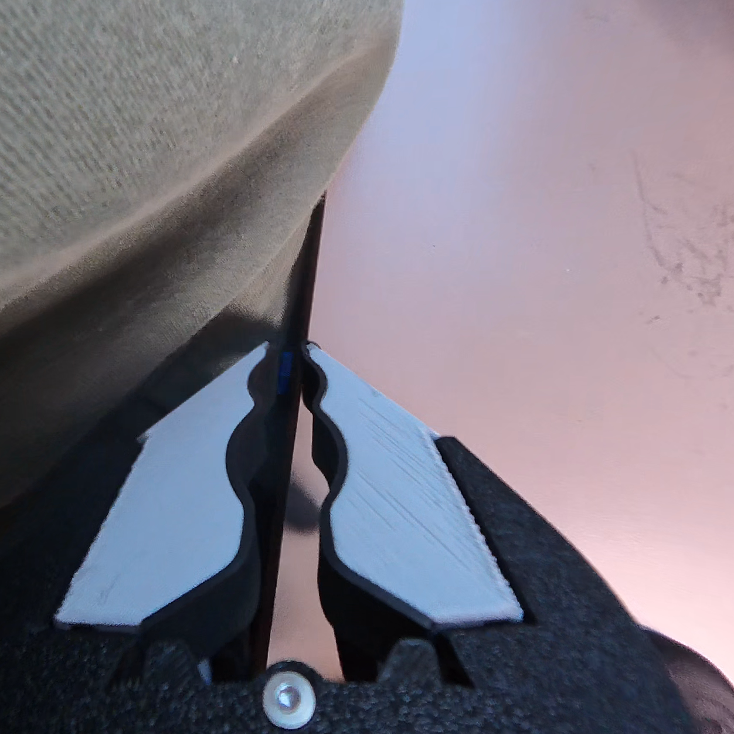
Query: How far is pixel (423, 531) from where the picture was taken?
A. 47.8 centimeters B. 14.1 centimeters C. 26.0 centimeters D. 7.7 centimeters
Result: D
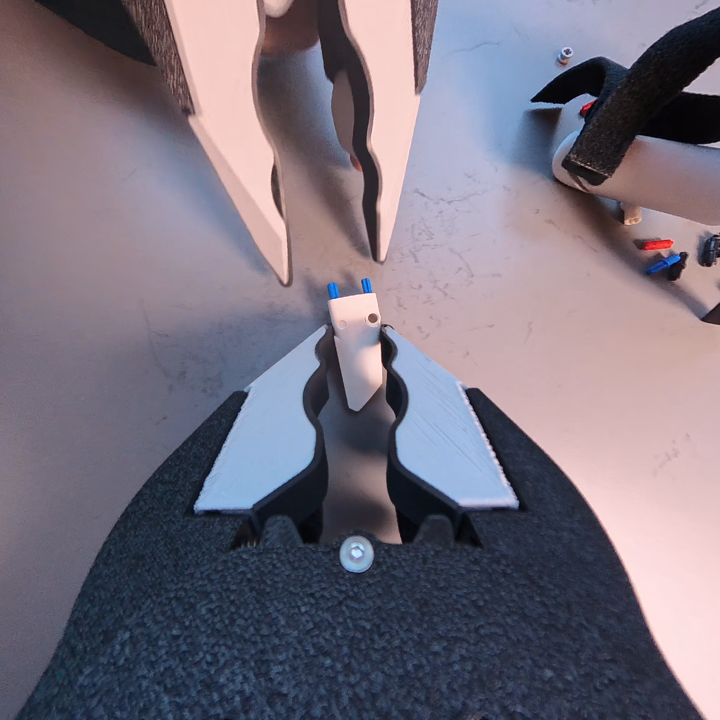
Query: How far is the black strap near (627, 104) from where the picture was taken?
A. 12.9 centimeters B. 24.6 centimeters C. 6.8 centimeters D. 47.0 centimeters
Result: A
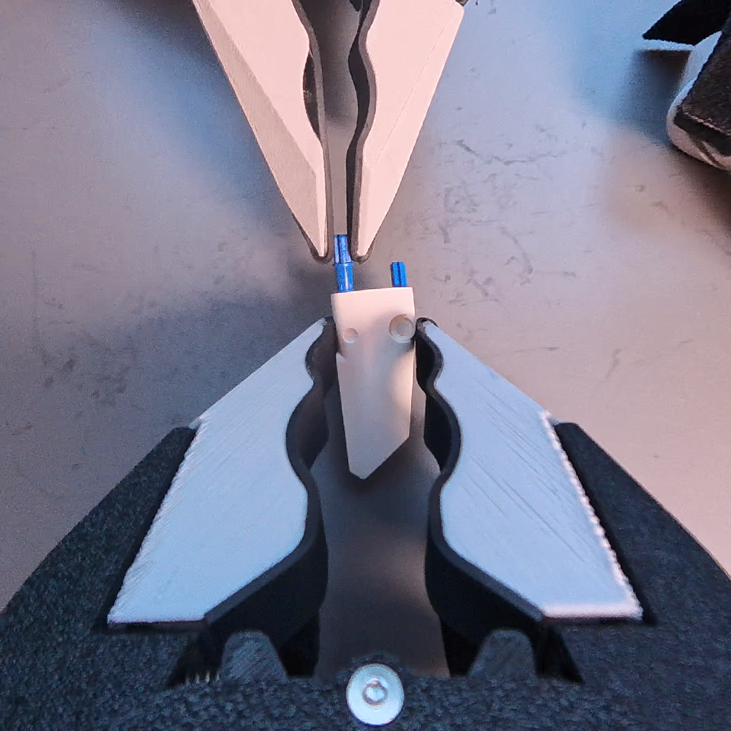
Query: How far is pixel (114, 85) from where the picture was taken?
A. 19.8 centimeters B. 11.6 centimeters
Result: A
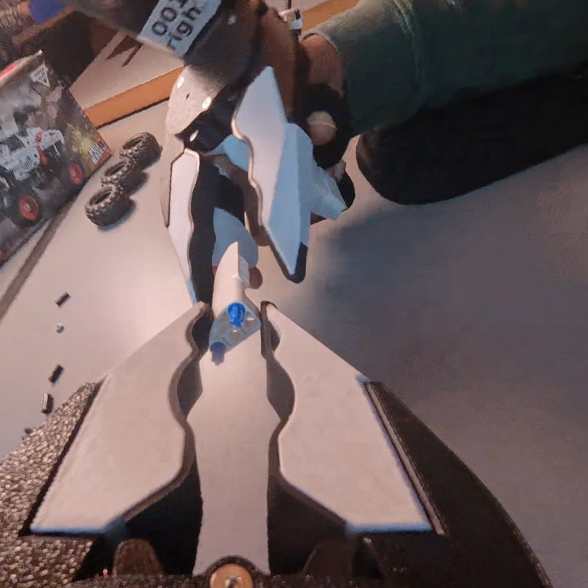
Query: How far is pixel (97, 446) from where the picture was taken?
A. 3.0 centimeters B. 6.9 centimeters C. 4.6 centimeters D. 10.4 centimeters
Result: B
